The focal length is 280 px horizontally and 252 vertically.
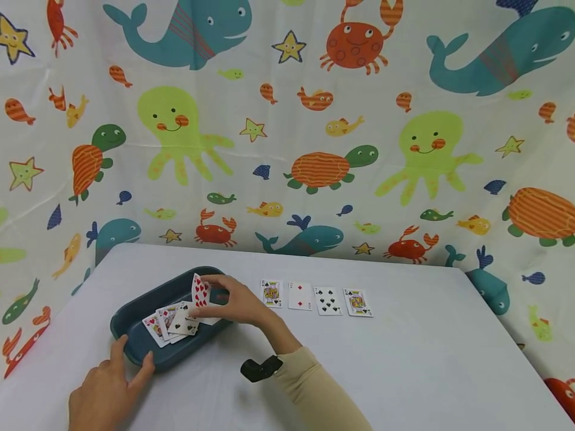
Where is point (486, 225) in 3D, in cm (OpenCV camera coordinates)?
(54.0, 2.9, 79.0)

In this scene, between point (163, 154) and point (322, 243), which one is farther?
point (322, 243)

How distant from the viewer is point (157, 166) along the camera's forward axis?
71.4 centimetres

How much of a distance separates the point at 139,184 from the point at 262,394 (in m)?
0.615

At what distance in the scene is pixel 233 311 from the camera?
0.476 metres

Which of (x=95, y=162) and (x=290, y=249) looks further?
(x=290, y=249)

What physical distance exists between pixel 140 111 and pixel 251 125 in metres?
0.257

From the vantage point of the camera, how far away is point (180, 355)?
533mm

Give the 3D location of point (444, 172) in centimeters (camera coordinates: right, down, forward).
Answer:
(39.5, -12.2, 72.8)

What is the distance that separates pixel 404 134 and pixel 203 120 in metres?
0.475

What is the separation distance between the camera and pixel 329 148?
684 mm

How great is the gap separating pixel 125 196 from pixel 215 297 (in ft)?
1.350

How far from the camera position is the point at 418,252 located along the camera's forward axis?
2.930ft

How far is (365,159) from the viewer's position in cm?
70.4

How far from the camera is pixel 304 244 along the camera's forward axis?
0.882m

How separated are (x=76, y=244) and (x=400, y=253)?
88.1cm

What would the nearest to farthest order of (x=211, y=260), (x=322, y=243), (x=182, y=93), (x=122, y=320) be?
(x=122, y=320)
(x=182, y=93)
(x=211, y=260)
(x=322, y=243)

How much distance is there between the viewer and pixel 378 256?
35.92 inches

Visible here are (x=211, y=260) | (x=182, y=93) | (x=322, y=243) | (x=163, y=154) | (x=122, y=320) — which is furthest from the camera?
(x=322, y=243)

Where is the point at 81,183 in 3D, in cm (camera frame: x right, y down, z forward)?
(-46.8, -8.2, 61.5)

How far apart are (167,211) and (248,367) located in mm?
543

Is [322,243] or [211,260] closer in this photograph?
[211,260]

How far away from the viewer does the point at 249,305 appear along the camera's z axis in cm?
49.0
